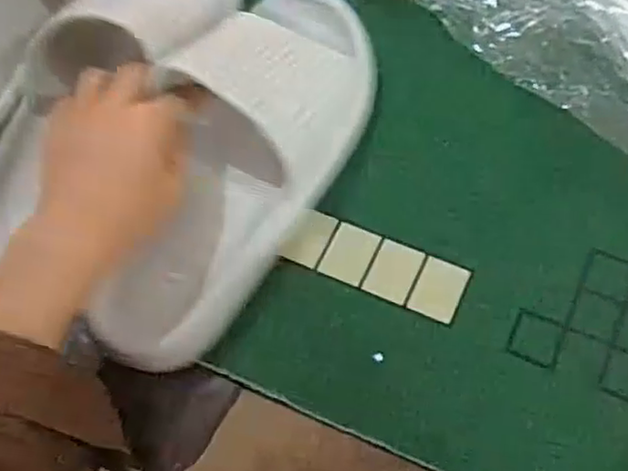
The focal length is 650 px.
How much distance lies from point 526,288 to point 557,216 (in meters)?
0.06

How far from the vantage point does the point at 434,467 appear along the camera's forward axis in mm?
354

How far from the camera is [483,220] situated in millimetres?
418

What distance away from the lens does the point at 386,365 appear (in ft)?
1.27

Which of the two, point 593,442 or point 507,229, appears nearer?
point 593,442

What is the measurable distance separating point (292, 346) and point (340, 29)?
0.23 meters

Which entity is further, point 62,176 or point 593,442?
point 62,176

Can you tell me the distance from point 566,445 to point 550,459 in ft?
0.04

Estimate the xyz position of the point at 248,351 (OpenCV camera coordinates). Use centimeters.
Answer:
(-3.9, 7.3, 39.6)

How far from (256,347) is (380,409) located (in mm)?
84

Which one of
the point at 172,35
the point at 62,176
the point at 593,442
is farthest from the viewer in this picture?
the point at 172,35

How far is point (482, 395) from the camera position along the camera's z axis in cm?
37.1

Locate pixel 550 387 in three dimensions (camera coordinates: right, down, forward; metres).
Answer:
(0.141, 0.090, 0.366)

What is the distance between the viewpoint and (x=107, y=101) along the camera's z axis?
409 millimetres

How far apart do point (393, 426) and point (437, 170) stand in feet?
0.58

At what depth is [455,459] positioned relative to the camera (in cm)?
36.1

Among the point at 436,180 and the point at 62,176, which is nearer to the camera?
the point at 62,176

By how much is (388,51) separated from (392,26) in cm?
2.3

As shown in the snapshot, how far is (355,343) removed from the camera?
39.5 centimetres

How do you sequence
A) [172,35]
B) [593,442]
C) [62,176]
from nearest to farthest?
[593,442]
[62,176]
[172,35]

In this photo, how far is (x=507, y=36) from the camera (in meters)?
0.48

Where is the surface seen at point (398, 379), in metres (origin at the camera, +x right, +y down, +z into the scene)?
(0.052, 0.088, 0.385)

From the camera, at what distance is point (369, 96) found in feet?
1.51
